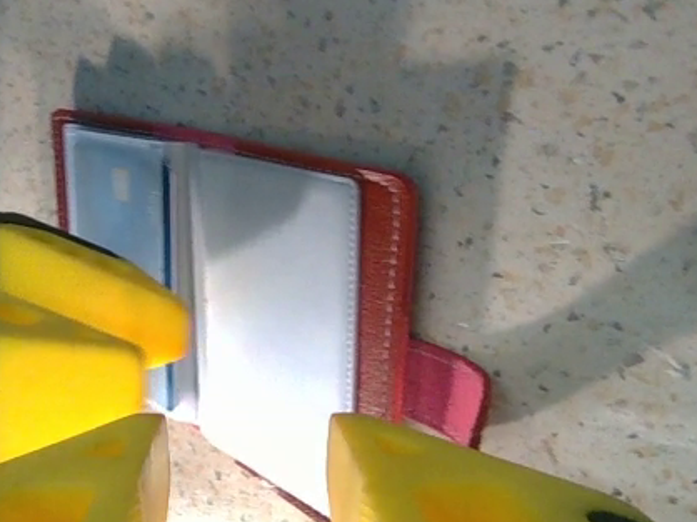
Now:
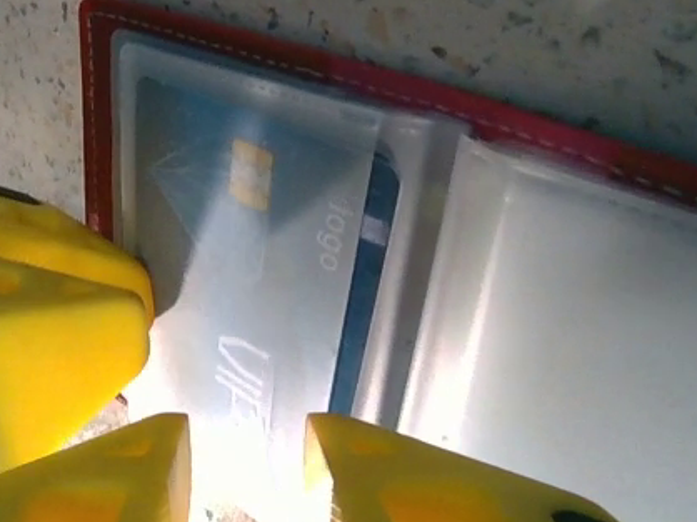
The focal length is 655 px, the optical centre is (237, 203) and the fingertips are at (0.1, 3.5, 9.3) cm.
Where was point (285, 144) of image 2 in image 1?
[131, 165]
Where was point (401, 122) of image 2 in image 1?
[171, 145]
